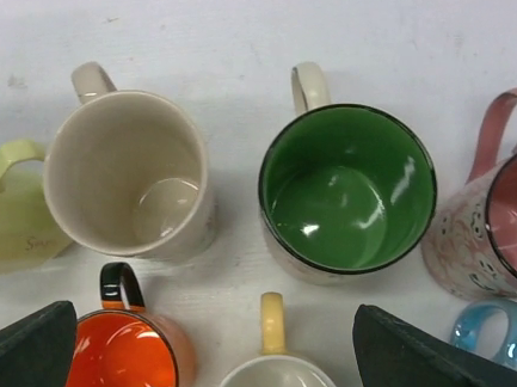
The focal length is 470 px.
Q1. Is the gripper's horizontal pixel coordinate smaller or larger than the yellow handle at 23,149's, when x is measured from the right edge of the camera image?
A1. Smaller.

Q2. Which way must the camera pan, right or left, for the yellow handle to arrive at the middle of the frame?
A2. Left.

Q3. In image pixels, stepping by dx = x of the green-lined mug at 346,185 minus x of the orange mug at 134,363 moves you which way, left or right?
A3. Right.

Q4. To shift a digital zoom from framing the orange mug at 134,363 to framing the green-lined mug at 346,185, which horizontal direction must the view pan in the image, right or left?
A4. Right.

